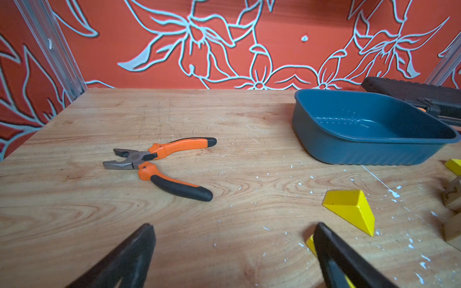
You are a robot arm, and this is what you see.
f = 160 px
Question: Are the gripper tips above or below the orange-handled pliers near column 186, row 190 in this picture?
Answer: Below

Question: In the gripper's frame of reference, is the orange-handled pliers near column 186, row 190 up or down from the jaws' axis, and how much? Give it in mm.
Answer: Down by 53 mm

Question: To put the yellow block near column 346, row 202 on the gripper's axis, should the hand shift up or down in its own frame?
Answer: Down

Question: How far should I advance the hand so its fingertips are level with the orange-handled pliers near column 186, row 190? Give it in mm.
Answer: 88 mm

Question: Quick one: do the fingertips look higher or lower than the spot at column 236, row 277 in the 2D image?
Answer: Higher

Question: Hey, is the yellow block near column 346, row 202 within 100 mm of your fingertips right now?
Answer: No

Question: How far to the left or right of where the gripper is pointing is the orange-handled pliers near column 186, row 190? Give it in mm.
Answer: Left by 57 mm

